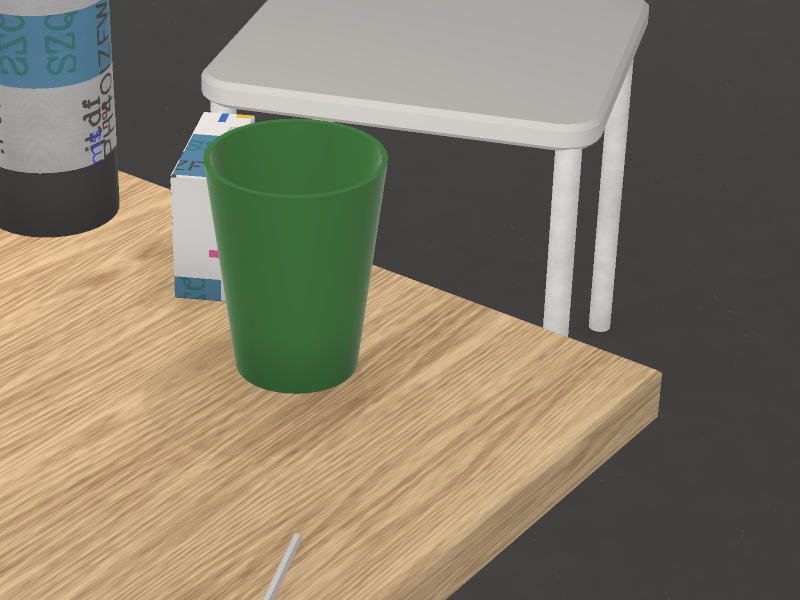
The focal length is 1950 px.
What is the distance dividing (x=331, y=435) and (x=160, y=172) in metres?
2.056

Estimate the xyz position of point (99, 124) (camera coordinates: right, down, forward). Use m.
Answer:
(-0.166, -0.097, 1.077)

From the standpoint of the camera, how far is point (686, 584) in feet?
6.850

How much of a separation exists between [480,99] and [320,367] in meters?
1.142

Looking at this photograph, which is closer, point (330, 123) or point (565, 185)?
point (330, 123)

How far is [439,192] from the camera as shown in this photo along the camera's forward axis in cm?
289.9

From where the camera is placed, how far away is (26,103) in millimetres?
1051

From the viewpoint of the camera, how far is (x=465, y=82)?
2.096 metres

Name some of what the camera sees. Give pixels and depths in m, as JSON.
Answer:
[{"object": "cup", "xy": [296, 246], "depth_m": 0.903}]

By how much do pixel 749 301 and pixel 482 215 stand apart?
16.78 inches

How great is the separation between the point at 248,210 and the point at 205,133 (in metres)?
0.158

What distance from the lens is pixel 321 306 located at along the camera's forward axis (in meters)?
0.926

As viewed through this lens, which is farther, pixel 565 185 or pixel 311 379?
pixel 565 185

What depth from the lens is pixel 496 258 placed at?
8.930 ft

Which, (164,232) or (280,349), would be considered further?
(164,232)

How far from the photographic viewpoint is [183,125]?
10.127 feet

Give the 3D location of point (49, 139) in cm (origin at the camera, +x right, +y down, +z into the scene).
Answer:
(-19.1, -8.8, 106.2)

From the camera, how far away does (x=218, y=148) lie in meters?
0.938
